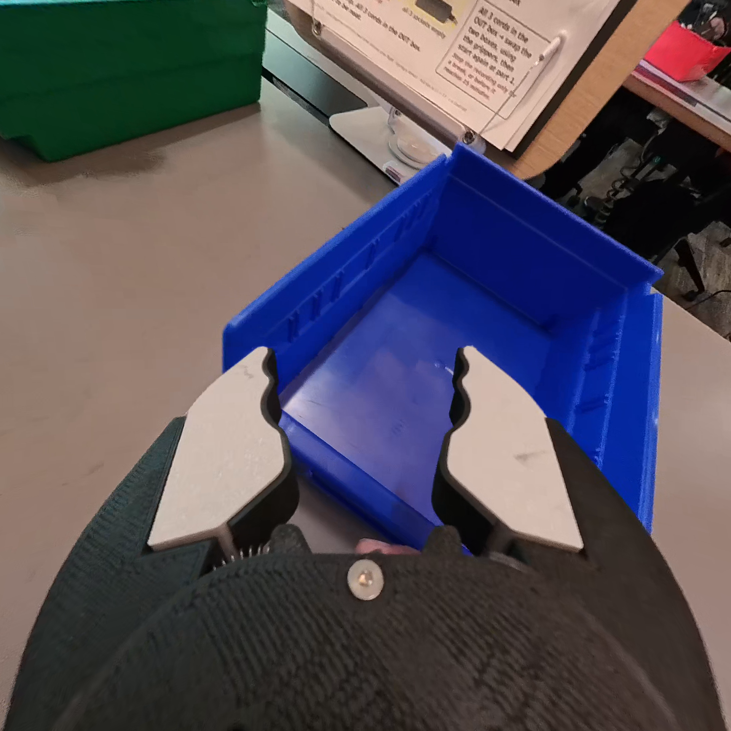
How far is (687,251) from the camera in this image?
72.78 inches

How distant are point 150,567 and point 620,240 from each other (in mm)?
2132

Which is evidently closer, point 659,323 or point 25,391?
point 25,391

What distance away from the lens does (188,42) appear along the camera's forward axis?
0.974 ft

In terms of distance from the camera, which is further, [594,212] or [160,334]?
[594,212]

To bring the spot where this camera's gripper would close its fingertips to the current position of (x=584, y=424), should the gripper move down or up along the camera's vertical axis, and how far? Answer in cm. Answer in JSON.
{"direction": "down", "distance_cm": 5.0}

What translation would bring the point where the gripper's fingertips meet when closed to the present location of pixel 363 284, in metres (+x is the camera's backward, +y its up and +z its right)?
(-0.117, 0.061, -0.002)

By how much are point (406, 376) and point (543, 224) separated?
0.189 m

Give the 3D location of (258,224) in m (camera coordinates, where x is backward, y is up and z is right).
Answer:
(-0.310, 0.143, -0.108)

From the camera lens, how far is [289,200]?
0.338m

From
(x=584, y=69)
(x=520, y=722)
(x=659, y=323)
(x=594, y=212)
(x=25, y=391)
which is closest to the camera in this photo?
(x=520, y=722)

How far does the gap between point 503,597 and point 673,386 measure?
18.04 inches

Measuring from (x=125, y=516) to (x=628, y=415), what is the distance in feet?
0.817

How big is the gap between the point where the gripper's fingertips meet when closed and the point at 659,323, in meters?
0.232

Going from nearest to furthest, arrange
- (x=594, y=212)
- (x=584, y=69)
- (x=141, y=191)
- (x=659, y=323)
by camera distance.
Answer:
1. (x=659, y=323)
2. (x=584, y=69)
3. (x=141, y=191)
4. (x=594, y=212)

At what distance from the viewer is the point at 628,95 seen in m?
1.106

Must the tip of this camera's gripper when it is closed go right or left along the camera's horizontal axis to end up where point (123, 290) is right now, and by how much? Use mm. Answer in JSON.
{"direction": "left", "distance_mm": 190}

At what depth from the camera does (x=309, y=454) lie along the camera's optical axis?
17.1 cm

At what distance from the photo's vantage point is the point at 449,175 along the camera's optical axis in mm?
295

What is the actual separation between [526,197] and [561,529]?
302 millimetres

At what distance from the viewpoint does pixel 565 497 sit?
6.7 centimetres

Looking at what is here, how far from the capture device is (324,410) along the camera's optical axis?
0.779 ft

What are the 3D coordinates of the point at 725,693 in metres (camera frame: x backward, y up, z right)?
(-0.217, -0.231, 0.254)

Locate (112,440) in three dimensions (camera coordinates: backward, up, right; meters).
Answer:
(-0.193, -0.047, -0.159)

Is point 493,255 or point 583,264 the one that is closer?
point 583,264

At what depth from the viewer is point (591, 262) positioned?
0.924 feet

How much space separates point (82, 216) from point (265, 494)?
0.332 meters
